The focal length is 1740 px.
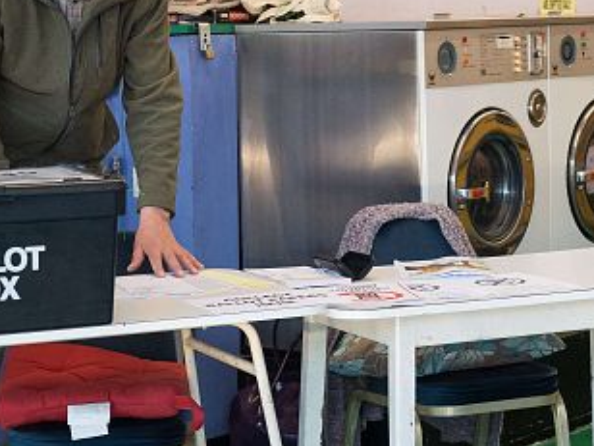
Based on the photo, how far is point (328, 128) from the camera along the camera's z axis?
16.0 feet

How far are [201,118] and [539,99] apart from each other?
104 cm

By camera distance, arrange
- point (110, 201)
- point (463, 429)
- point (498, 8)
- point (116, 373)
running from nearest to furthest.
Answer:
point (110, 201) < point (116, 373) < point (463, 429) < point (498, 8)

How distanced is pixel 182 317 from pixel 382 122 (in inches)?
70.7

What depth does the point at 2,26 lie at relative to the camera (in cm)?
375

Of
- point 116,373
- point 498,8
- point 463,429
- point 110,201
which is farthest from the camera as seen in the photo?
point 498,8

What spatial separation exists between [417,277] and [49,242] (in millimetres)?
939

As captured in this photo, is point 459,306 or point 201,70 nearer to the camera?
point 459,306

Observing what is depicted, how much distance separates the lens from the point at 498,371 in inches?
159

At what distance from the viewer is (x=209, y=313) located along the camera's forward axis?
318 cm

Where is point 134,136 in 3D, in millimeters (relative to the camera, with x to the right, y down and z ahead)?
(-365, -195, 3947)

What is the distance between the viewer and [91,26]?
383cm

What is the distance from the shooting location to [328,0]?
5.11 metres

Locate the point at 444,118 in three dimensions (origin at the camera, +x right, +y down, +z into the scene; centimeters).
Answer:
(41, -29, 484)

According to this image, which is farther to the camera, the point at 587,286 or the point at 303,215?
the point at 303,215

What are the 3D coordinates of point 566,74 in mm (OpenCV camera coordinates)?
(820, -454, 5272)

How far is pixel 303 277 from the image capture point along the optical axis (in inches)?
146

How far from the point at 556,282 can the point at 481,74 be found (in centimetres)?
149

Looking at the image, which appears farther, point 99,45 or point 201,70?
point 201,70

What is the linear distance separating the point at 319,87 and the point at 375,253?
2.30 ft

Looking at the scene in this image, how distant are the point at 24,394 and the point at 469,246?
1286mm

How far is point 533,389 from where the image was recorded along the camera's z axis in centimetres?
404

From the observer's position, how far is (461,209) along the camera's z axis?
4.91 metres
